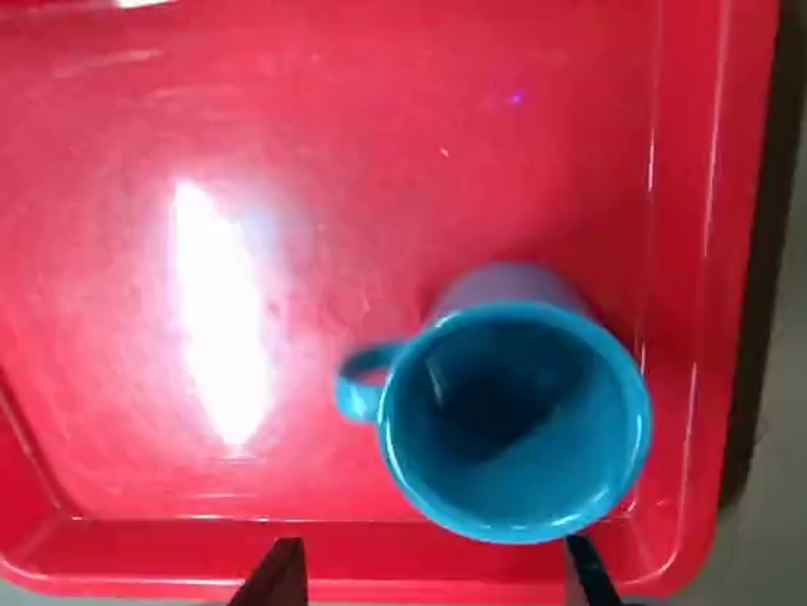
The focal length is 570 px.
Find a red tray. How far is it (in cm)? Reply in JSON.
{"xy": [248, 189], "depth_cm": 20.5}
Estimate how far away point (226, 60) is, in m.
0.186
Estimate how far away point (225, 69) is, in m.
0.187
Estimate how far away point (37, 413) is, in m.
0.259
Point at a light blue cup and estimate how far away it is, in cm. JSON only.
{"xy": [511, 412], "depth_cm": 22.8}
